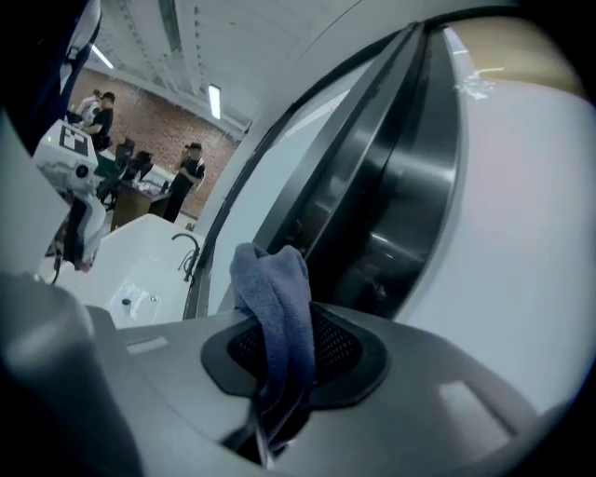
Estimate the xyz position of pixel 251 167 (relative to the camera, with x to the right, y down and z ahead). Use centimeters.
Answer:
(-53.8, -78.1, 148.9)

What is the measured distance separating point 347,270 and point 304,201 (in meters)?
0.089

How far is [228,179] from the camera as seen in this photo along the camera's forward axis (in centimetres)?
210.5

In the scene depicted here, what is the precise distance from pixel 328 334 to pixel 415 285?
0.075 meters

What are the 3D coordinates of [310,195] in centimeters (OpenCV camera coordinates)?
(1.4, -4.6, 15.9)

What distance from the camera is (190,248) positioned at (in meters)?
1.261

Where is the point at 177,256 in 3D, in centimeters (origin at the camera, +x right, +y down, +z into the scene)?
(-129.8, 23.5, 122.4)

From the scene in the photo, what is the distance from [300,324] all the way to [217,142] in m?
4.160

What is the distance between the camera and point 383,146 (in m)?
0.126

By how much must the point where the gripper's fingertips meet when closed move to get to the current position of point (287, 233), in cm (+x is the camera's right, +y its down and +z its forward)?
(-0.6, -5.5, 5.7)

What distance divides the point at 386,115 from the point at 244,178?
1650mm

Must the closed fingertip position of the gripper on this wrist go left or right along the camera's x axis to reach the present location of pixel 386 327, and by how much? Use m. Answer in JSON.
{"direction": "right", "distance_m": 0.053}

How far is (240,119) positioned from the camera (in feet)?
8.358

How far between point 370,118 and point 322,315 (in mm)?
212

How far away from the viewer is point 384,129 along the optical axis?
12.1 centimetres

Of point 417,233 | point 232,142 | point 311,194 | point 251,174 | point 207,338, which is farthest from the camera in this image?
point 232,142

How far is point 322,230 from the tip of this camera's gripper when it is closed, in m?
0.067

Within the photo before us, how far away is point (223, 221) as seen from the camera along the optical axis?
156.1cm

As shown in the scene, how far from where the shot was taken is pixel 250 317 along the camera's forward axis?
0.071 meters

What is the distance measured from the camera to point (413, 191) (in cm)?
10.2

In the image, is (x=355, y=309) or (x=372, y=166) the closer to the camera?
(x=355, y=309)

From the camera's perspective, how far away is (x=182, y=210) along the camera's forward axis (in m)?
2.970

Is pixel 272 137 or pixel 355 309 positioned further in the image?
pixel 272 137

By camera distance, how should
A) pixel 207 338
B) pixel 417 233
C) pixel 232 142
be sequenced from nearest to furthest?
pixel 207 338 < pixel 417 233 < pixel 232 142

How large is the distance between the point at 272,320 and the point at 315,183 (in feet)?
0.468

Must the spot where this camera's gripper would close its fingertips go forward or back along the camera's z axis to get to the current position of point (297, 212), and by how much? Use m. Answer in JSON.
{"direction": "forward", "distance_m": 0.054}

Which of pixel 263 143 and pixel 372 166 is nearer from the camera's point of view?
pixel 372 166
